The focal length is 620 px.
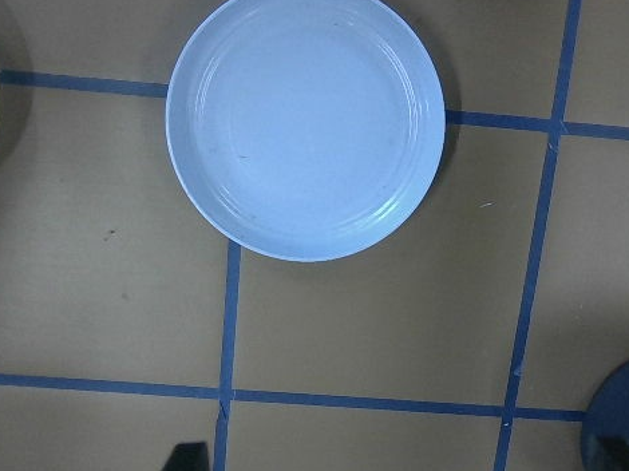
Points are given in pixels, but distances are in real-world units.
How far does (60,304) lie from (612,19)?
18.95 inches

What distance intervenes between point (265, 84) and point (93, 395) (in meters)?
0.292

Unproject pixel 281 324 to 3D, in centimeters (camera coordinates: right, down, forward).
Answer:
(-2.7, 7.3, 51.2)

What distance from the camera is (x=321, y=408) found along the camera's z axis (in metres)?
0.528

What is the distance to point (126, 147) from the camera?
48.1cm

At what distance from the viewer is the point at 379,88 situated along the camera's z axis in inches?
18.21

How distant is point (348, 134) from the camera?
47.1 cm

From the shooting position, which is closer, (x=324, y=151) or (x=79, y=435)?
(x=324, y=151)

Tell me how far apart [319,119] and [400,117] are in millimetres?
62

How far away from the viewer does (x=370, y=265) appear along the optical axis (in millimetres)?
500

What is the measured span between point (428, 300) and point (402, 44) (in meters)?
0.203

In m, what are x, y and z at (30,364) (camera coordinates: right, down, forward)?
(-0.231, 0.105, 0.522)

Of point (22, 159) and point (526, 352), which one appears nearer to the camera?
point (22, 159)

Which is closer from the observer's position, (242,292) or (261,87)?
(261,87)

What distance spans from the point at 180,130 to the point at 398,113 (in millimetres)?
162

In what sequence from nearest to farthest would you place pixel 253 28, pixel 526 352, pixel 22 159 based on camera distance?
pixel 253 28
pixel 22 159
pixel 526 352

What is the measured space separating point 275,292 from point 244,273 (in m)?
0.029

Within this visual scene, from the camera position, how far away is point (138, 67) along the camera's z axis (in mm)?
468

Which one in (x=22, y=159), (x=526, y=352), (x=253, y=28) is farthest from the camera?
(x=526, y=352)

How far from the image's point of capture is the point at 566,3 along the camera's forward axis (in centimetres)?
45.2

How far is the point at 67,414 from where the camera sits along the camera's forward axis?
532 mm

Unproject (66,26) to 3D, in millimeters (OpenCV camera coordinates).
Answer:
(-180, -153, 462)

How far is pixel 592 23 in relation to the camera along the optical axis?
455mm
